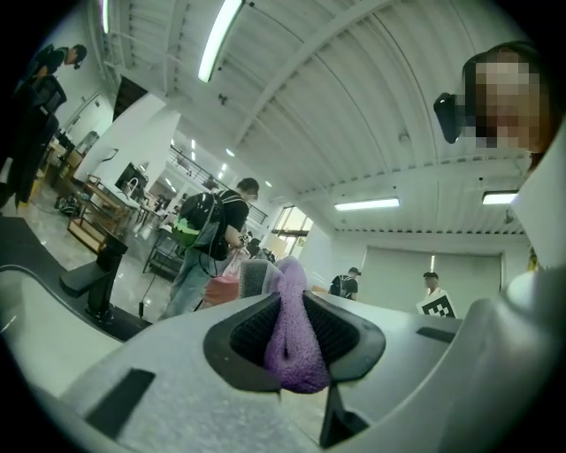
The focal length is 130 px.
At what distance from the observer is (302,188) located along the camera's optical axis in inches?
130.21

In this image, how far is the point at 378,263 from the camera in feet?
10.920

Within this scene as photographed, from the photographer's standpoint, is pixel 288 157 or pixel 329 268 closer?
pixel 288 157

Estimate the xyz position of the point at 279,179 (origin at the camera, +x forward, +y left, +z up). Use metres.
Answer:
(3.199, 0.237, 1.181)

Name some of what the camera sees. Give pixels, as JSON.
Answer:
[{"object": "cloth", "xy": [293, 333]}]

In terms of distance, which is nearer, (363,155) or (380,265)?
(363,155)

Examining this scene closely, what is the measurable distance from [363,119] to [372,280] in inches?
146.75

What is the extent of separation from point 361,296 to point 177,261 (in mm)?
4355

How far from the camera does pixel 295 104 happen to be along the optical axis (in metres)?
1.489

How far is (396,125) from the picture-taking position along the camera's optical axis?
3.713ft

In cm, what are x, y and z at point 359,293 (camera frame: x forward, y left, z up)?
(329.2, -199.5, -187.8)

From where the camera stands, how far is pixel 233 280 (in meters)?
1.553

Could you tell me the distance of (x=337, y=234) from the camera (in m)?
4.648

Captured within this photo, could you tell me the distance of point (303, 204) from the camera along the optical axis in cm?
369.3

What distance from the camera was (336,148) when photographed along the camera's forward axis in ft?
6.232

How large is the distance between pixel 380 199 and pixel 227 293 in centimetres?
266.0

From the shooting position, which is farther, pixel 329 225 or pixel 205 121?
pixel 329 225

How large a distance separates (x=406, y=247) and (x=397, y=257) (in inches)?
14.32
